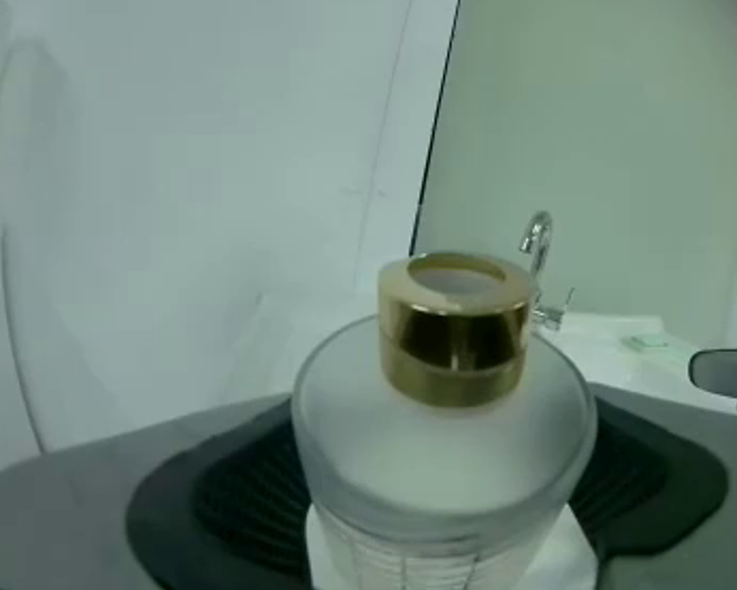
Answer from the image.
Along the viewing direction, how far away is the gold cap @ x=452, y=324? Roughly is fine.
0.06 meters.

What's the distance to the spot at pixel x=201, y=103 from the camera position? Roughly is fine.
0.55 meters.

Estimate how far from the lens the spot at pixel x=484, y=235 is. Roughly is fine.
0.77 meters.

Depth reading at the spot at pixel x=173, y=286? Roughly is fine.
0.66 meters.

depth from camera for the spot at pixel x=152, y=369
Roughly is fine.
0.71 meters.

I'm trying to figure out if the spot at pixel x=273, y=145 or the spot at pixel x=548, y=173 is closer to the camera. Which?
The spot at pixel x=273, y=145.

